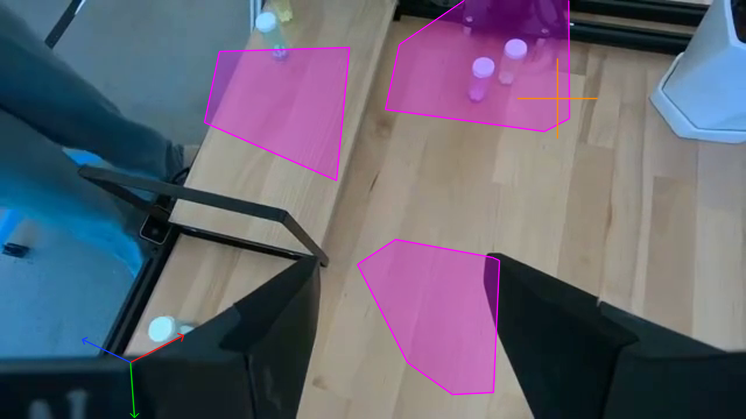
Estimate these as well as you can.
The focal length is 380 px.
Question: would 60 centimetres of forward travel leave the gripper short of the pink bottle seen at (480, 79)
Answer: nope

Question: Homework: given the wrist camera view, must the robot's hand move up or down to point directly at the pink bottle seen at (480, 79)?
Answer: up

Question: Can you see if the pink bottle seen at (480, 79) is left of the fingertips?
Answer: nope

